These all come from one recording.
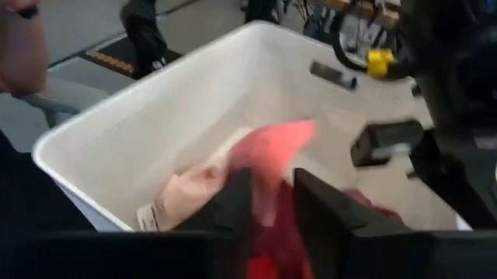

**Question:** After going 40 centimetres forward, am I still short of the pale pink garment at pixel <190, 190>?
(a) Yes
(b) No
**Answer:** (b) No

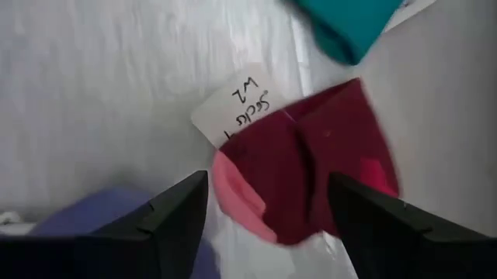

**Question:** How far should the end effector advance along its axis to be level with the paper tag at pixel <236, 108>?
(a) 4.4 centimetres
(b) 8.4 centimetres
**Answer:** (a) 4.4 centimetres

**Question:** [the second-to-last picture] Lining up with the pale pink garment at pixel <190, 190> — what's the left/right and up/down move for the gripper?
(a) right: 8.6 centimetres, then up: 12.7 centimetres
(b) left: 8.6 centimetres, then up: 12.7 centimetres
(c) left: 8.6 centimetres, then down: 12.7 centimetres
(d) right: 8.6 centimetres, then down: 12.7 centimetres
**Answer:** (c) left: 8.6 centimetres, then down: 12.7 centimetres

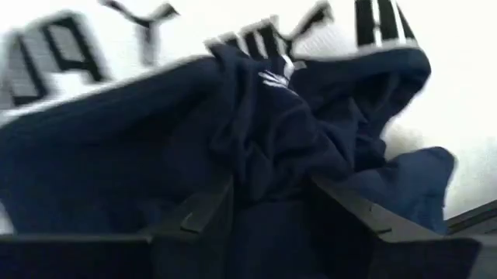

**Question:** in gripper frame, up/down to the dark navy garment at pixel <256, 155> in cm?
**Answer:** Up: 1.6 centimetres

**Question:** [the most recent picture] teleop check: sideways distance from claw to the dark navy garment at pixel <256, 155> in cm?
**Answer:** Left: 0.7 centimetres

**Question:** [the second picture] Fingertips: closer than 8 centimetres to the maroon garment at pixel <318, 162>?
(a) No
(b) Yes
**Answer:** (b) Yes

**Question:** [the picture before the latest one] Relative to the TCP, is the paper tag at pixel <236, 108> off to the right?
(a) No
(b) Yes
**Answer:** (a) No

